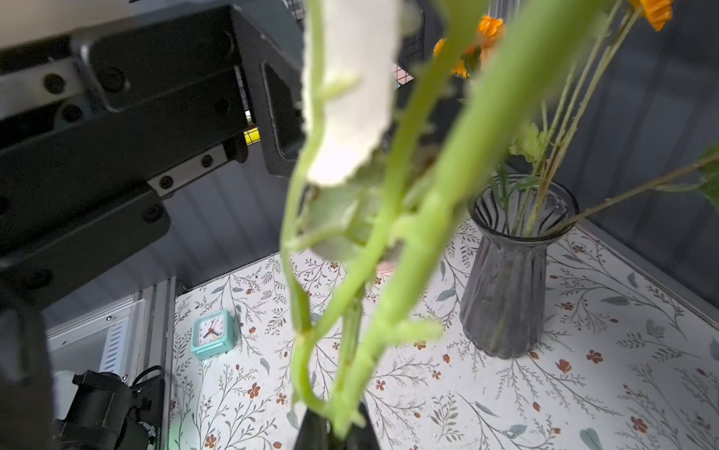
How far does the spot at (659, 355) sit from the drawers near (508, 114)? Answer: not in view
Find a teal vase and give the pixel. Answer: not in the image
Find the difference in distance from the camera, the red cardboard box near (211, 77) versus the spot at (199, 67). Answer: not in this picture
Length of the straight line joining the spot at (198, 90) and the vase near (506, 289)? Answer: 13.9 in
